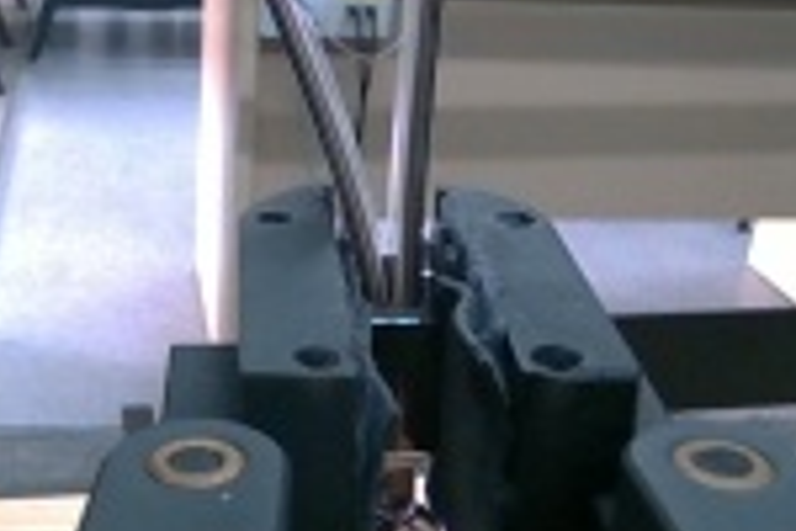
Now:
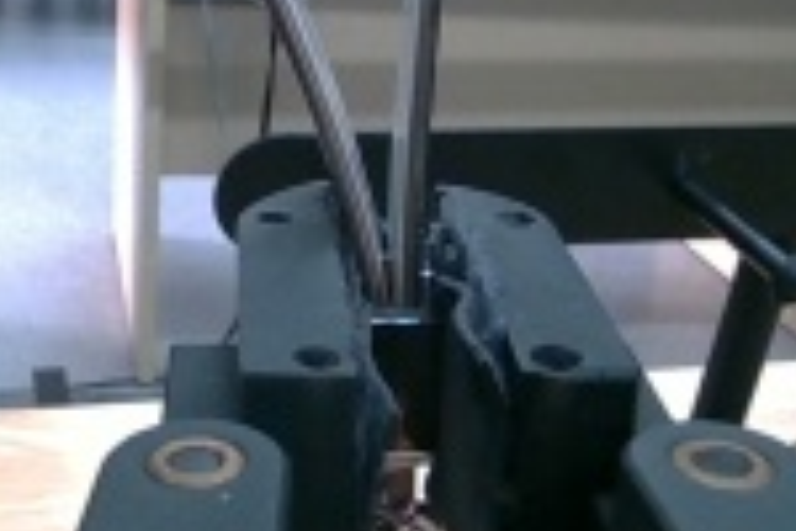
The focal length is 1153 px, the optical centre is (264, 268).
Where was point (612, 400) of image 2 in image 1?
on the gripper
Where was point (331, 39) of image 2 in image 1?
hidden
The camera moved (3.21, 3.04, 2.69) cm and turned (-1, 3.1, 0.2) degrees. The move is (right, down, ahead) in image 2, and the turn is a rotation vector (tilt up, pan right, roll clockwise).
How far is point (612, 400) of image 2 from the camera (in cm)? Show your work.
Same point in image 1: it moves with the camera, so can't triangulate
Estimated depth ≈ 8.0 cm
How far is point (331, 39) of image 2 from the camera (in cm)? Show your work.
Same point in image 1: hidden, so can't triangulate
Estimated depth ≈ 150.7 cm
